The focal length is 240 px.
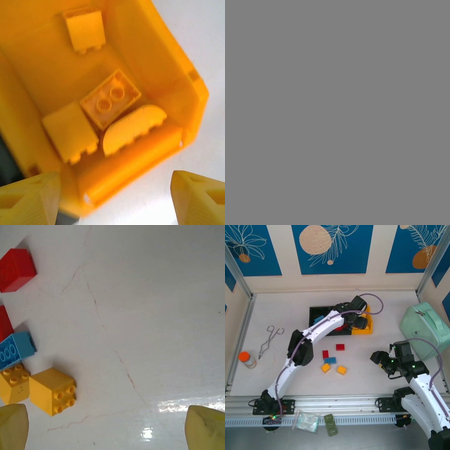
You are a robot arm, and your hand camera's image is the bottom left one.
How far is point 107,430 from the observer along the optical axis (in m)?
0.247

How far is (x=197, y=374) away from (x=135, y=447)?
0.100 m

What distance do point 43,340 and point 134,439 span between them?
14.5cm

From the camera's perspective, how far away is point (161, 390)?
19.5 cm

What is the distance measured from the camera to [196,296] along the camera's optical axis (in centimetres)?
16.0

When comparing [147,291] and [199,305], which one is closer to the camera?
[199,305]

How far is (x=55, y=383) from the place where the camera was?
0.817ft

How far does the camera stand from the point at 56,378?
0.258 m

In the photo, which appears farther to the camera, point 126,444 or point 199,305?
point 126,444

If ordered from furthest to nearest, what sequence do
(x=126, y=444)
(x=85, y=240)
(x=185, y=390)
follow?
(x=126, y=444), (x=85, y=240), (x=185, y=390)

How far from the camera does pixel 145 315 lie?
0.618 feet

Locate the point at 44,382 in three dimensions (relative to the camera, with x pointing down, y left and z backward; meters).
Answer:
(0.046, 0.070, -0.250)

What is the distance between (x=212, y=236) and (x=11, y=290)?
0.726 feet

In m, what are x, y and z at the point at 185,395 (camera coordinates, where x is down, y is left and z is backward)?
(0.043, -0.054, -0.183)

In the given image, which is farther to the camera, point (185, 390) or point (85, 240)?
point (85, 240)

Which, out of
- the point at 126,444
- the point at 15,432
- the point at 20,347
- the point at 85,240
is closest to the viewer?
the point at 15,432

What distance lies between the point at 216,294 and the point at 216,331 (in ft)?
0.077

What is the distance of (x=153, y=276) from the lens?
0.578 ft

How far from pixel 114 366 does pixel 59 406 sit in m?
0.075

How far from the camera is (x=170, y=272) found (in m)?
0.168

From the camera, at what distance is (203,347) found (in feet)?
0.544

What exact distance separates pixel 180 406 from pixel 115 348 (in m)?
0.070

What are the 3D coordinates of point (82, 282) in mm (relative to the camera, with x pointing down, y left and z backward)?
(-51, 27, -221)
